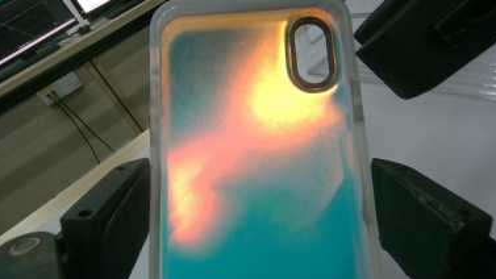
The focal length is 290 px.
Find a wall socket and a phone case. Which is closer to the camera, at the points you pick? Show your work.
Wall socket: pixel (67, 83), depth ≈ 122.2 cm
Phone case: pixel (259, 248), depth ≈ 8.6 cm
Comparison: 8.6 < 122.2
Closer: phone case
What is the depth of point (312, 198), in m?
0.09
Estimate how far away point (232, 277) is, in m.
0.08
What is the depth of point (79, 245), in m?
0.07
